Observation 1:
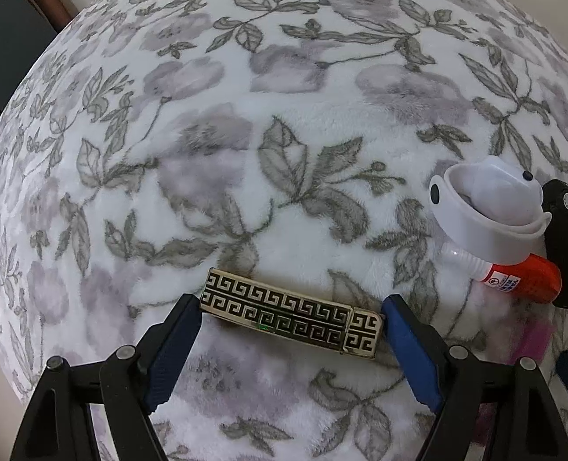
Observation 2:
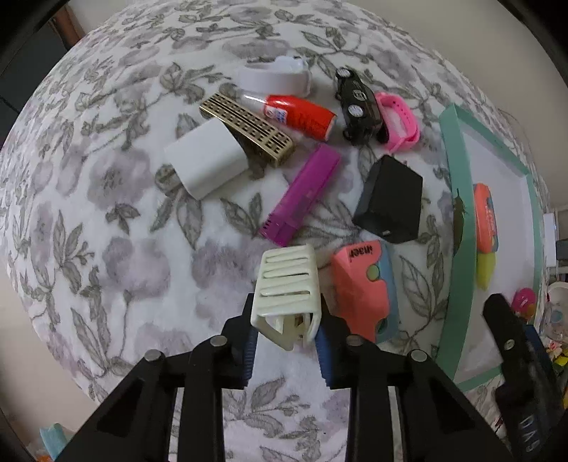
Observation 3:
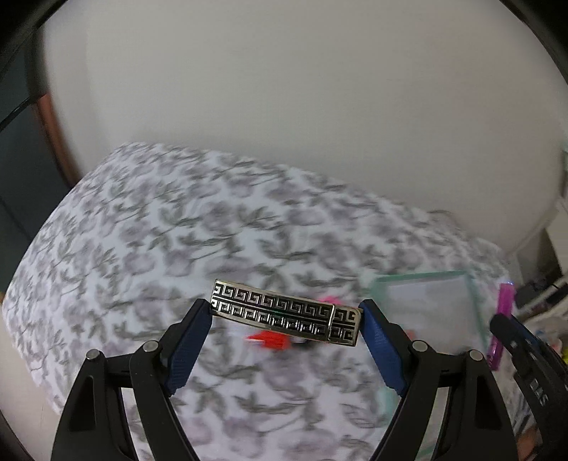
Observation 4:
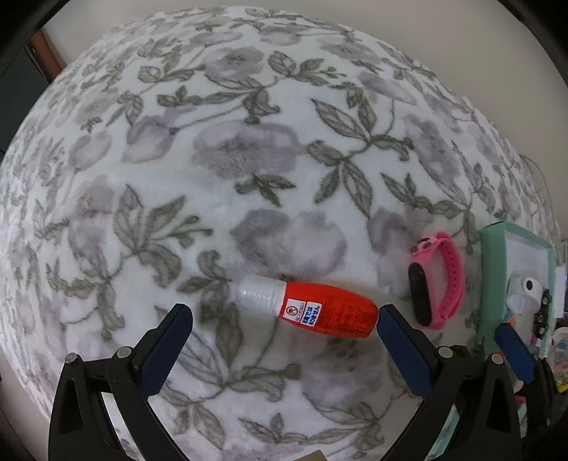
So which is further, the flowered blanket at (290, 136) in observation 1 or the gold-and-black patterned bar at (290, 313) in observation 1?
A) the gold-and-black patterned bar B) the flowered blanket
B)
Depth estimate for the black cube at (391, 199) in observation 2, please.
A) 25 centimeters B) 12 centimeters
B)
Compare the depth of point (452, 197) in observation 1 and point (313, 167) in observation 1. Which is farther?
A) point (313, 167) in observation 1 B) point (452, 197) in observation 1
A)
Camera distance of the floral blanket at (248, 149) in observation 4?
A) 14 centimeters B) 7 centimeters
A)
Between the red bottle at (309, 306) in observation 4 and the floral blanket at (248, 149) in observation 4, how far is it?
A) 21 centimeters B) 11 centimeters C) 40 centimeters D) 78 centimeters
B)
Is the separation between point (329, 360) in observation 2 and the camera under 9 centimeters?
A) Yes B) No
A)
